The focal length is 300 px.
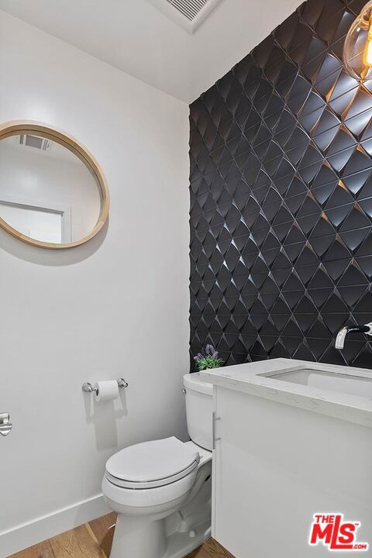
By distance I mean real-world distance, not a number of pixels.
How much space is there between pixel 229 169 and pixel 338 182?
2.36 feet

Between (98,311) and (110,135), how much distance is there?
1058 millimetres

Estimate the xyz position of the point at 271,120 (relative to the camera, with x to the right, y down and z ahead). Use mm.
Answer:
(456, -843, 1619)

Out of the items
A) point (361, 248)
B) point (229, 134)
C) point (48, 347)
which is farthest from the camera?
point (229, 134)

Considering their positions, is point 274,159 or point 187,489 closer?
point 187,489

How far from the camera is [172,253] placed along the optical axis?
209 centimetres

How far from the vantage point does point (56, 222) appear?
1.62 metres

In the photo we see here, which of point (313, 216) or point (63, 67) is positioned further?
point (63, 67)

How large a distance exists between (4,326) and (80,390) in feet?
1.66

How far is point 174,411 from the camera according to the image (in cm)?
198

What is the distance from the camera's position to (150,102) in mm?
2049

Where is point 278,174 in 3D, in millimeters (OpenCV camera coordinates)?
(478, -538, 1569)

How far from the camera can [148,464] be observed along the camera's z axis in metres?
1.36

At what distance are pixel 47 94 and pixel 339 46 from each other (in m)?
1.44

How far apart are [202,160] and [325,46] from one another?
911 mm

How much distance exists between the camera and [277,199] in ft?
5.14

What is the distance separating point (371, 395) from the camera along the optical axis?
110 cm

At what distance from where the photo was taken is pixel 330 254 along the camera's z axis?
1332mm

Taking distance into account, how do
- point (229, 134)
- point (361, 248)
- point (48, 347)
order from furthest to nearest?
1. point (229, 134)
2. point (48, 347)
3. point (361, 248)

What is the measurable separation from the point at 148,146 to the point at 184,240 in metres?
0.66

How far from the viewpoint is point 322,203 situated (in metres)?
1.36

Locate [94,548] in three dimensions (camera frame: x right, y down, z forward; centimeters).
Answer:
(-42, 123, 139)

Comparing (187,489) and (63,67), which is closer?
(187,489)
